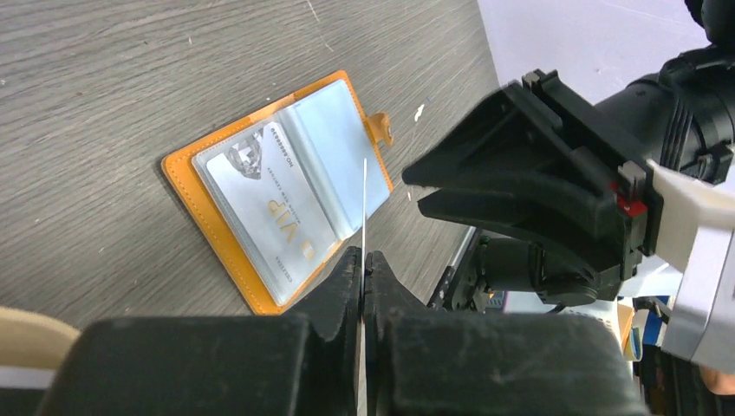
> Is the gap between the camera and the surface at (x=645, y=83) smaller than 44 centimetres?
Yes
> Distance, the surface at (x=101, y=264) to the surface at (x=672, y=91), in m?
0.267 metres
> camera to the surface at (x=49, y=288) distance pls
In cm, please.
13.7 centimetres
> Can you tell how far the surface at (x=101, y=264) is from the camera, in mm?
151 millimetres
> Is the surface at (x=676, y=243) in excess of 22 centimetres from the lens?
No
